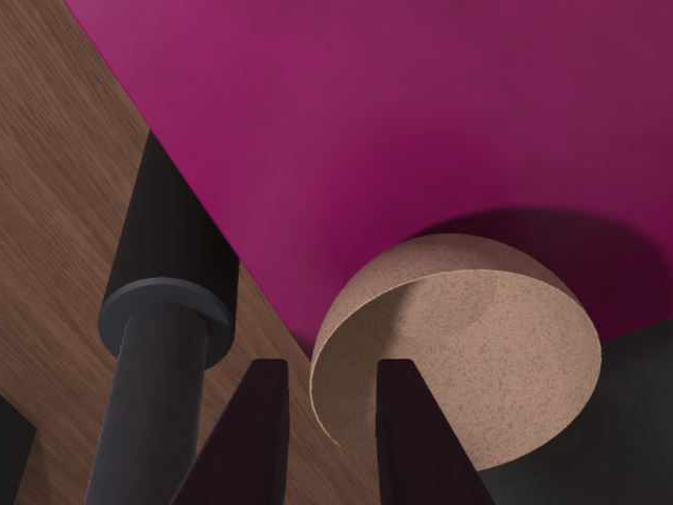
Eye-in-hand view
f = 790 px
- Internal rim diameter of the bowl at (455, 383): 17 cm
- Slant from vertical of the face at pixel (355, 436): 10 deg
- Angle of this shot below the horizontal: 53 deg
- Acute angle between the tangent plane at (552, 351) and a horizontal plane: 65 deg
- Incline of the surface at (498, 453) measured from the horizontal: 86 deg
